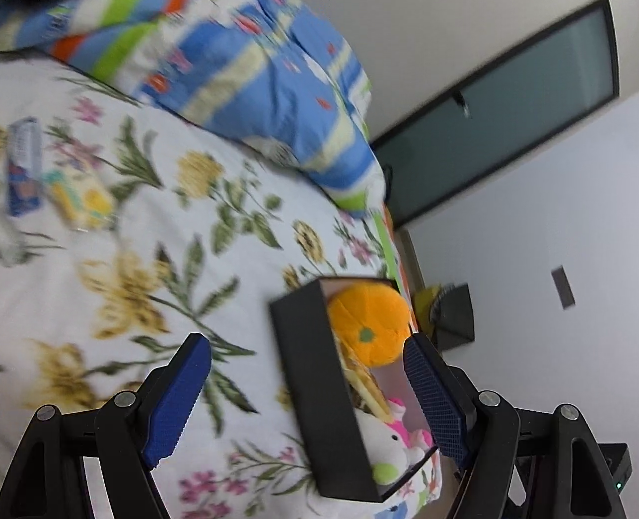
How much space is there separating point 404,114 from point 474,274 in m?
1.151

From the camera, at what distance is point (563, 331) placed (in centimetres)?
135.7

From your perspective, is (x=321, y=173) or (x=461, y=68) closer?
(x=321, y=173)

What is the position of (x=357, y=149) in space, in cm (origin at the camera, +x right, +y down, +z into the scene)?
(8.3, -23.6, 62.3)

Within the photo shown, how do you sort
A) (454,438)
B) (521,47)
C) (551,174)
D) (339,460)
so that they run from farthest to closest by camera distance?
(551,174)
(521,47)
(339,460)
(454,438)

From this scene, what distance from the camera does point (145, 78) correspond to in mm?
395

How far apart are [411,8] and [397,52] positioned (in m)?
0.218

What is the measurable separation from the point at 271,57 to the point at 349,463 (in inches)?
25.97

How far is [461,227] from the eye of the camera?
200.0cm

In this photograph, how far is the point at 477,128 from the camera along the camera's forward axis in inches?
56.69

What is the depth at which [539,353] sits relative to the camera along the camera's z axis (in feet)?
4.718

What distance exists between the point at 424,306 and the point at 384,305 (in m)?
1.485

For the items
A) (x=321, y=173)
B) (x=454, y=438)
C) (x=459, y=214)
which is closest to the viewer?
(x=454, y=438)

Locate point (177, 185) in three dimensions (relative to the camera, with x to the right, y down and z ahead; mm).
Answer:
(-218, -114, 427)

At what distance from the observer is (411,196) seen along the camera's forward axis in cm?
197.7

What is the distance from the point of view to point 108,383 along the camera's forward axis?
24.8 cm

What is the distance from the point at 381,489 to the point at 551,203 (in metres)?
1.987

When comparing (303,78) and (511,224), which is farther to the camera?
(511,224)

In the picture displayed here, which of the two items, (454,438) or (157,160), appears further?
(157,160)

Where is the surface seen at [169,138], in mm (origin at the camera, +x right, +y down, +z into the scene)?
(-253, -205, 444)

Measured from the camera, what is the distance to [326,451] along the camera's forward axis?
361mm

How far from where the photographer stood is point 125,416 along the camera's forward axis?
0.201ft

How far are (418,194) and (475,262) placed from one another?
60.5 centimetres
